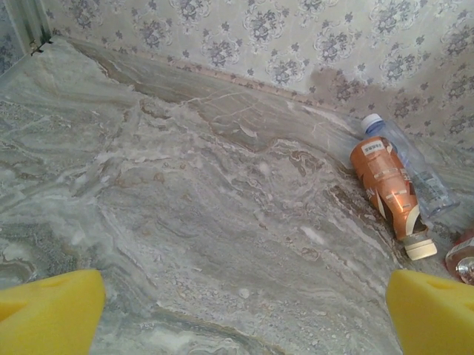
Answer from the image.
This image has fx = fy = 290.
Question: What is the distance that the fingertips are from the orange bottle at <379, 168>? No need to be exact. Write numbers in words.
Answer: three hundred forty-two millimetres

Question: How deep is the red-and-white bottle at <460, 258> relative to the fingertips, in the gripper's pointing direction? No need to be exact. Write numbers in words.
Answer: two hundred nine millimetres

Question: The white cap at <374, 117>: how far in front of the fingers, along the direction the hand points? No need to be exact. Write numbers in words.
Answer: three hundred ninety-four millimetres

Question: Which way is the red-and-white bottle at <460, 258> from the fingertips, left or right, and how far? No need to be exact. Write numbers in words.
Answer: two hundred sixty-five millimetres right

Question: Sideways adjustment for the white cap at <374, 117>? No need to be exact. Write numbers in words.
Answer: two hundred nine millimetres right

